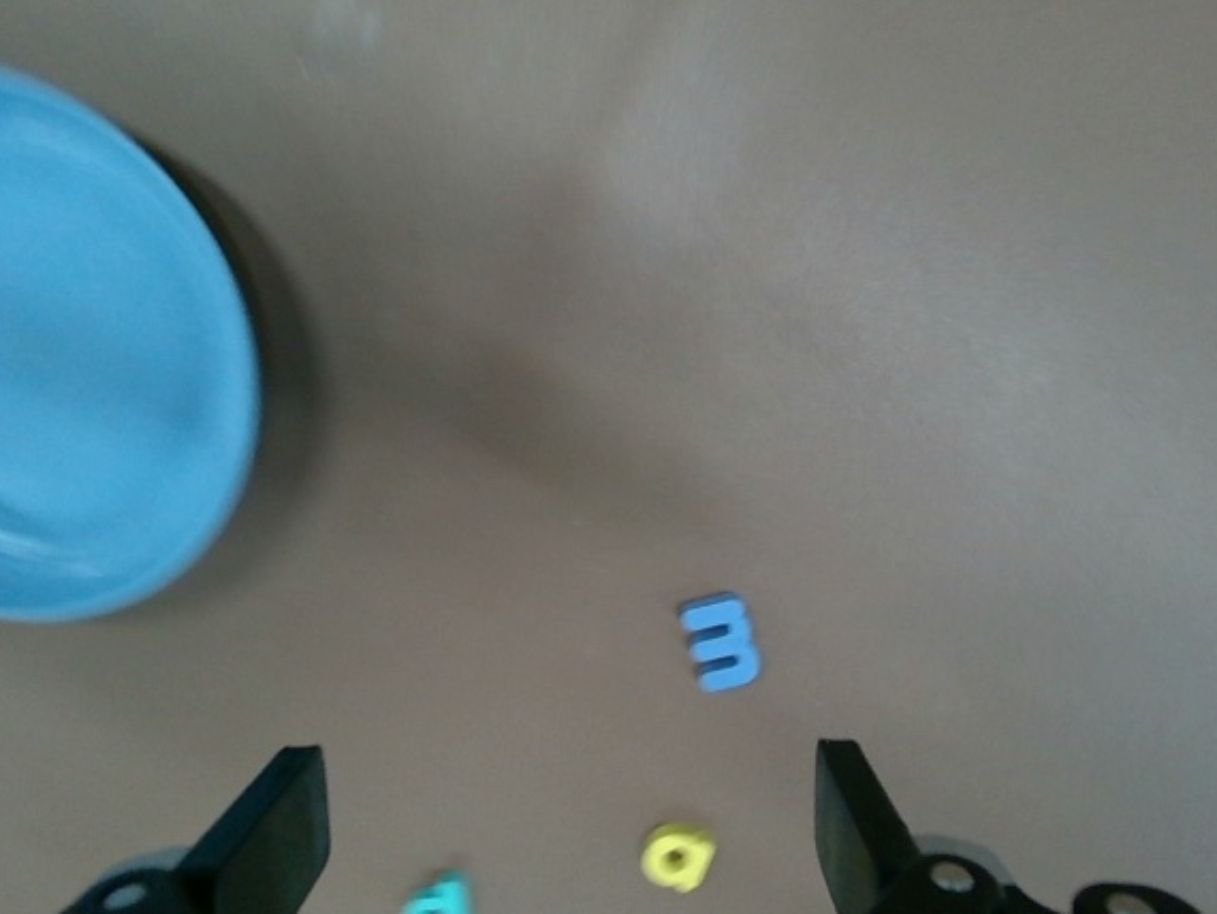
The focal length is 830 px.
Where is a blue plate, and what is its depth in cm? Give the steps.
Pixel: (67, 370)
Edge pixels: (100, 116), (100, 613)
Apparent size = 613 - 116 = 497 px
True size ≈ 18.5 cm
Distance from the camera = focal length · true size / apparent size = 830 · 18.5 / 497 = 30.9 cm
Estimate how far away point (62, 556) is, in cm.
33.3
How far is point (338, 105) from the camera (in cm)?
29.5
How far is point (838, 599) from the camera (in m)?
0.327
